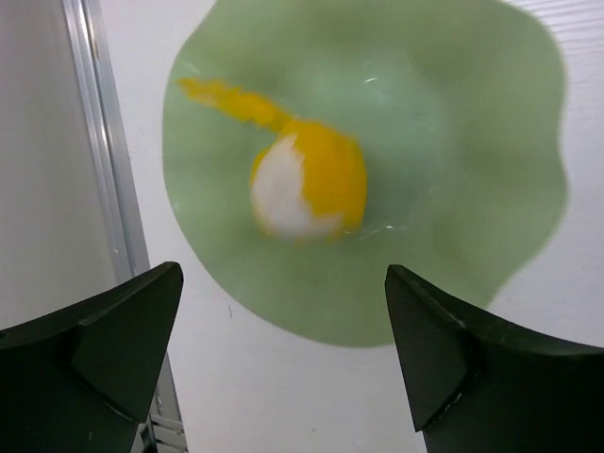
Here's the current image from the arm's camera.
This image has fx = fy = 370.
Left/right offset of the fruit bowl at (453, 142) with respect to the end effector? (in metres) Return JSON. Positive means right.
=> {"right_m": 0.104}
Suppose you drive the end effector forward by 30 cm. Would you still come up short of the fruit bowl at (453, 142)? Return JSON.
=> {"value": false}
